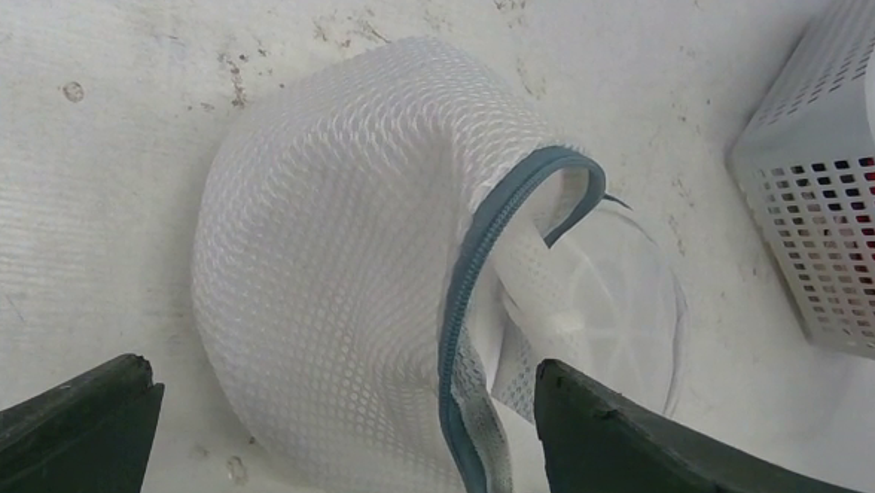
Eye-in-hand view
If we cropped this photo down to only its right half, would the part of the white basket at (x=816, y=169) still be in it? yes
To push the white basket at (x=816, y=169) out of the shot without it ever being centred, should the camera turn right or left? left
